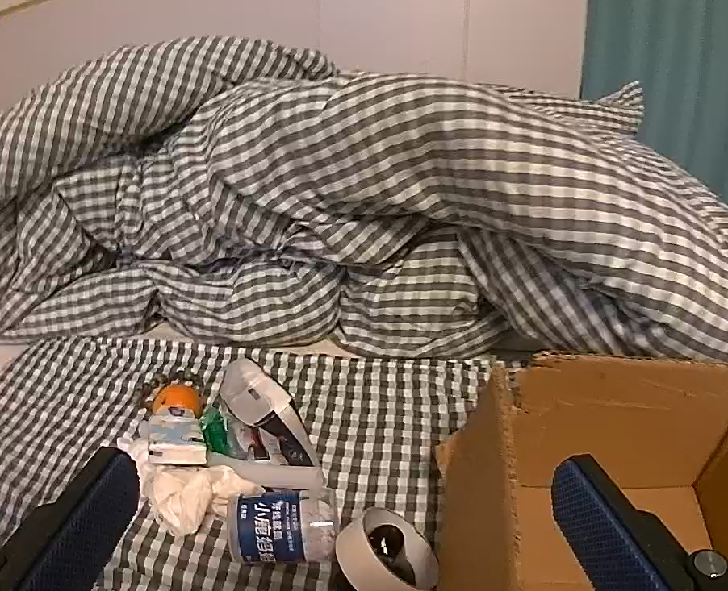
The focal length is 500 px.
What's the depth of pixel column 458, row 286 in this frame?
(A) 82.2 centimetres
(B) 54.2 centimetres
(C) 124.8 centimetres
(D) 35.7 centimetres

B

What's the depth of pixel column 484, row 30 in this frame?
(A) 174.0 centimetres
(B) 376.1 centimetres
(C) 118.4 centimetres
(D) 255.8 centimetres

C

What's the depth of pixel column 303, row 82 in this frame?
(A) 52.5 centimetres
(B) 75.2 centimetres
(C) 107.7 centimetres
(D) 154.3 centimetres

A

What's the depth of pixel column 650, row 584 in this frame?
(A) 1.4 centimetres
(B) 6.5 centimetres
(C) 3.1 centimetres
(D) 13.7 centimetres

B

What's the depth of pixel column 652, row 72 in this frame?
(A) 121.7 centimetres
(B) 460.6 centimetres
(C) 189.7 centimetres
(D) 295.6 centimetres

A

